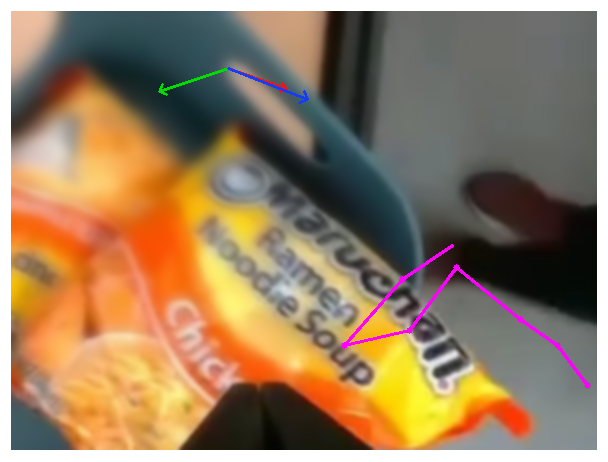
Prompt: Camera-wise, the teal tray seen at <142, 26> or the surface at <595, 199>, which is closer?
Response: The teal tray seen at <142, 26>

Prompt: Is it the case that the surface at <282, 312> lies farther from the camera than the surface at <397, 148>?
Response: No

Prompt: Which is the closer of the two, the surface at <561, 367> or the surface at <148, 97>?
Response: The surface at <148, 97>

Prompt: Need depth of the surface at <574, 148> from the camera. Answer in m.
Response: 1.40 m

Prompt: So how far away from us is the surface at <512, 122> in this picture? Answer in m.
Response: 1.35 m

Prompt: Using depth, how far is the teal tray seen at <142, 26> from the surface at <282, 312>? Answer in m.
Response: 0.10 m

